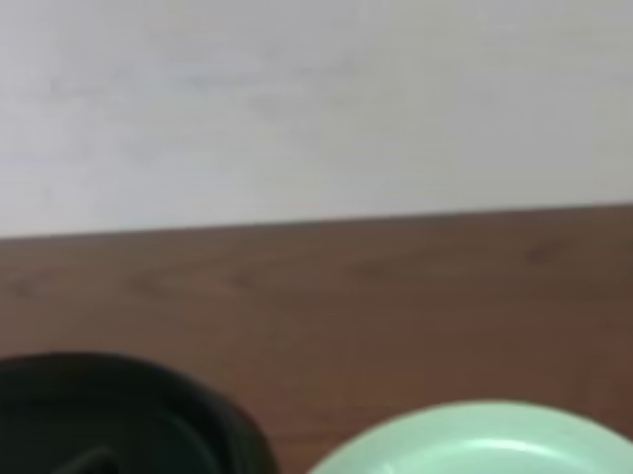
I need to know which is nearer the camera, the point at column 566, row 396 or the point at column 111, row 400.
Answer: The point at column 566, row 396
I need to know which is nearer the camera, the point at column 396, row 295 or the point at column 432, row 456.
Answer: The point at column 432, row 456
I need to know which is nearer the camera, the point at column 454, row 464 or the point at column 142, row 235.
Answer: The point at column 454, row 464
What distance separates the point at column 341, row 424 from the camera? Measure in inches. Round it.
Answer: About 15 inches
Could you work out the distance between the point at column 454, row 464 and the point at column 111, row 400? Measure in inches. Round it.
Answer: About 9 inches
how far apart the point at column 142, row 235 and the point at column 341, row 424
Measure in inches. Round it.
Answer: About 14 inches
